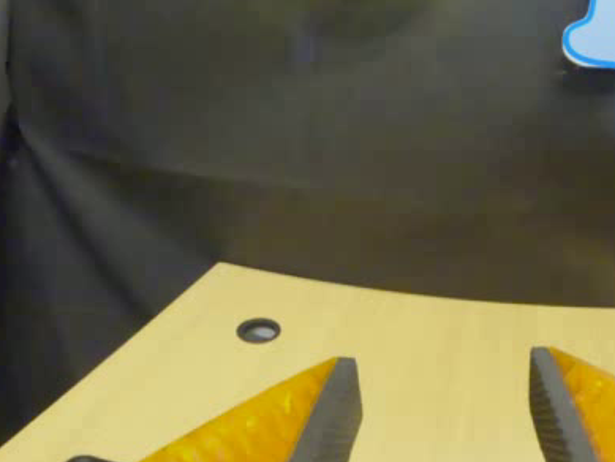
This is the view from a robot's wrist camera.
Estimate depth: the spot at column 601, row 152. Use centimetres. ~52.1 centimeters.
Please report the distance between the lens and the spot at column 239, row 252. Use centimetres. ~79.6 centimeters.
Which is more close to camera, the spot at column 266, row 375 or the spot at column 71, row 56? The spot at column 266, row 375.
Please report the distance between the lens and the spot at column 356, row 261. Use centimetres. ~72.2 centimeters.
What distance is there between the spot at column 356, row 261 and the spot at column 403, row 181? Use centimetres. ~15.9 centimeters.
